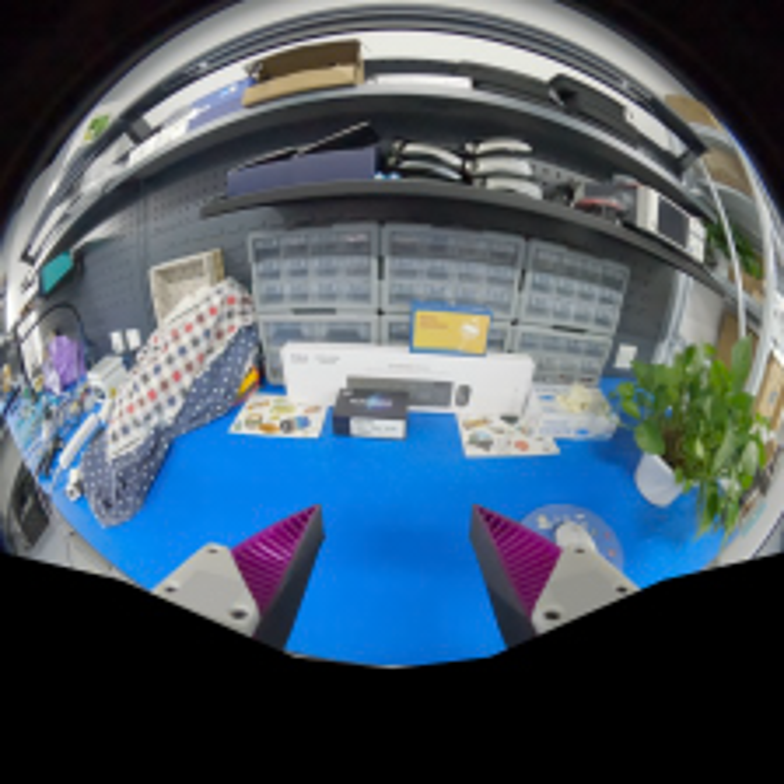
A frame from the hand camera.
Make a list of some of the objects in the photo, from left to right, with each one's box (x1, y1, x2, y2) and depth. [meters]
1. checkered cloth: [105, 280, 256, 462], 0.545 m
2. navy blue box: [228, 147, 378, 196], 0.401 m
3. sticker sheet: [231, 396, 326, 438], 0.641 m
4. clear plastic drawer cabinet: [248, 224, 378, 312], 0.578 m
5. clear plastic container: [259, 315, 378, 385], 0.653 m
6. small black box: [332, 388, 410, 438], 0.580 m
7. clear plastic drawer cabinet: [382, 224, 525, 322], 0.561 m
8. clear plastic container: [382, 315, 511, 354], 0.632 m
9. yellow blue box: [410, 301, 494, 357], 0.561 m
10. sticker sheet: [458, 413, 560, 458], 0.602 m
11. clear plastic container: [508, 326, 612, 385], 0.648 m
12. clear plastic drawer cabinet: [518, 242, 630, 332], 0.551 m

